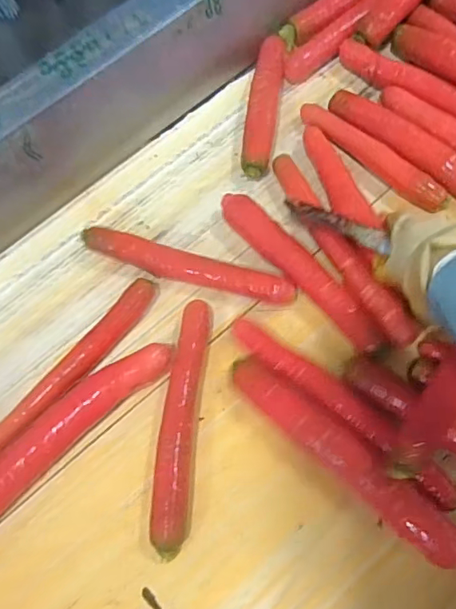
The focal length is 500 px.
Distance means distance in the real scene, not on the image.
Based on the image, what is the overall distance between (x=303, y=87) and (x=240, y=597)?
1.917 ft

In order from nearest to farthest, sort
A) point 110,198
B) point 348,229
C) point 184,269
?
point 348,229
point 184,269
point 110,198

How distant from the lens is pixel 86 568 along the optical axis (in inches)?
18.22

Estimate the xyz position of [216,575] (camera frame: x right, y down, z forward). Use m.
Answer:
(-0.010, 0.247, 0.442)

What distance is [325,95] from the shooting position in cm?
65.0

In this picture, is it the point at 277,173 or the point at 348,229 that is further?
the point at 277,173

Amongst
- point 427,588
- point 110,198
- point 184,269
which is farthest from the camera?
point 110,198

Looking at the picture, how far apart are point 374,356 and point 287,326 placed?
0.100 metres

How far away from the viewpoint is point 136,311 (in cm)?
55.4

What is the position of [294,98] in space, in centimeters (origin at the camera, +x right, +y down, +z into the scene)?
(8.6, -25.5, 65.3)

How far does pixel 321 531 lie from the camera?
0.437 metres

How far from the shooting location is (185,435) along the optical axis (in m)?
0.476

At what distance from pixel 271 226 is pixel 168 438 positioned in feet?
0.807

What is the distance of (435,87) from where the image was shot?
0.570m

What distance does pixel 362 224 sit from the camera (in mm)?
509

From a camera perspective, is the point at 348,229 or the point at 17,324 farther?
the point at 17,324

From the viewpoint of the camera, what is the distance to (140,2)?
1.962 feet

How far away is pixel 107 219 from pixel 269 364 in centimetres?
27.3

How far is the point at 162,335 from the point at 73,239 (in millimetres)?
160

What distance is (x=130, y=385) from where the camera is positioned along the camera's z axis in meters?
0.508

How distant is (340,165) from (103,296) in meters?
0.302

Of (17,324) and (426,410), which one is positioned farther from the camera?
(17,324)

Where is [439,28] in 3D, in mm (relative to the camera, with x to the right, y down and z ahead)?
(249, -319, 598)
